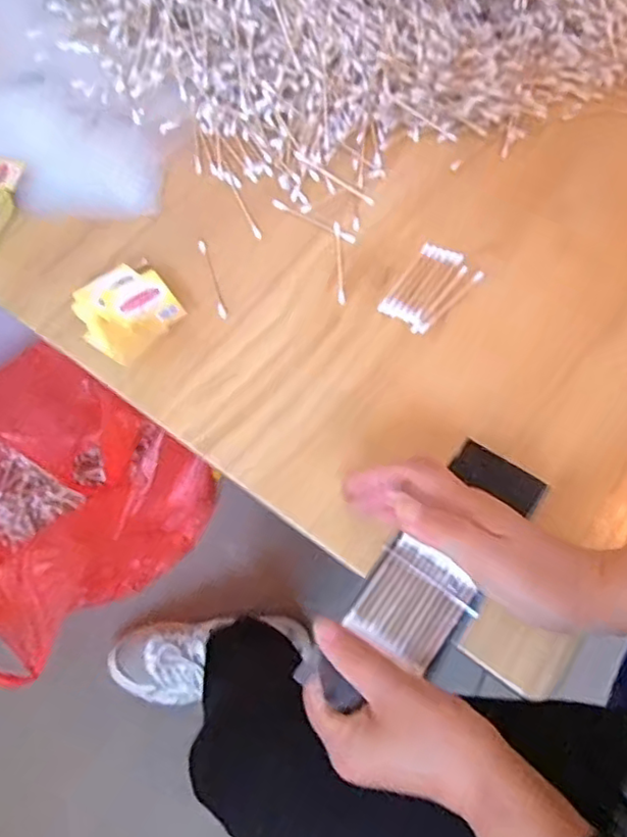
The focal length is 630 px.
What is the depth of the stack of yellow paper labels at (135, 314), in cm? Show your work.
Edge pixels: (86, 342), (160, 276)
Physical size ≈ 6.8 cm
Apparent size = sqrt((160 - 86)^2 + (342 - 276)^2) = 99 px
Depth = focal length * physical size / apparent size = 630 * 6.8 / 99 = 43.3 cm
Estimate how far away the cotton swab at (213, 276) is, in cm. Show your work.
Edge pixels: (199, 239), (225, 320)
Physical size ≈ 6.2 cm
Apparent size = sqrt((225 - 199)^2 + (320 - 239)^2) = 85 px
Depth = focal length * physical size / apparent size = 630 * 6.2 / 85 = 46.0 cm
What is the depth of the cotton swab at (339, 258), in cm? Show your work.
Edge pixels: (339, 223), (339, 304)
Physical size ≈ 6.0 cm
Apparent size = 304 - 223 = 81 px
Depth = focal length * physical size / apparent size = 630 * 6.0 / 81 = 46.7 cm
